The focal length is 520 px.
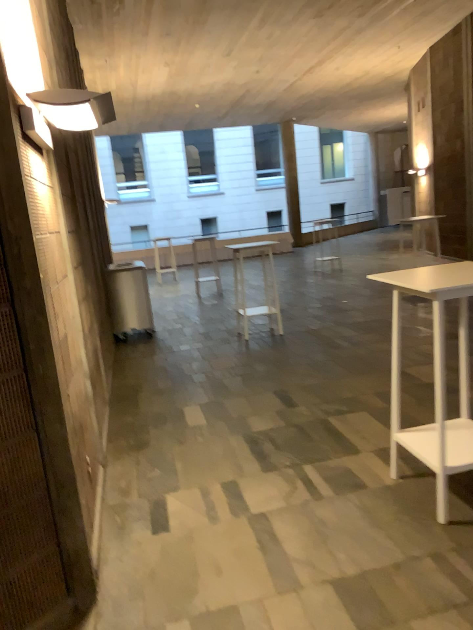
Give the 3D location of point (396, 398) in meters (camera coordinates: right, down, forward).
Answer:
(0.97, 0.54, 3.14)

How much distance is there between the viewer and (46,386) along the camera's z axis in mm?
2061

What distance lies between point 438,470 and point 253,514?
3.19 ft

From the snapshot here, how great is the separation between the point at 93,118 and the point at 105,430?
2348 mm

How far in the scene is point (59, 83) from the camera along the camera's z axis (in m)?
3.68

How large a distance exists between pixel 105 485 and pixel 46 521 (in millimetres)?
1095

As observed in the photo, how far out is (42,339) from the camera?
202cm

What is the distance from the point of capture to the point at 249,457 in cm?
342

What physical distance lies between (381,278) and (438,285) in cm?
35

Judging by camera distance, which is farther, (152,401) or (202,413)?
(152,401)

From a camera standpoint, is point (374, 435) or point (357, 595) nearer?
point (357, 595)

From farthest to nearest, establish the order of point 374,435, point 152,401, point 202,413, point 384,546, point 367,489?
point 152,401 > point 202,413 > point 374,435 > point 367,489 > point 384,546

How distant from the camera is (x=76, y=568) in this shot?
219 centimetres

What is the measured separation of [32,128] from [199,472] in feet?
7.21

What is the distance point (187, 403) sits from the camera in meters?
4.51

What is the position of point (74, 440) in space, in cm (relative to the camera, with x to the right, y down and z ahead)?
(-74, 61, 240)

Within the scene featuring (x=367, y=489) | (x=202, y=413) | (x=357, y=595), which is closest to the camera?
(x=357, y=595)

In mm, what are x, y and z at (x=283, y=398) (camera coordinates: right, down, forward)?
(401, 759, 4375)

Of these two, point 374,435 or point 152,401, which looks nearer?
point 374,435

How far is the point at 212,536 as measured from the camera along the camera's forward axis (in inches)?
103

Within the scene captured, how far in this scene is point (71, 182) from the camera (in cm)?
412

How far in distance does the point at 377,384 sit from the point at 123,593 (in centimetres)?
279

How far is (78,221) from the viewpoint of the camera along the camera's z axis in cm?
434
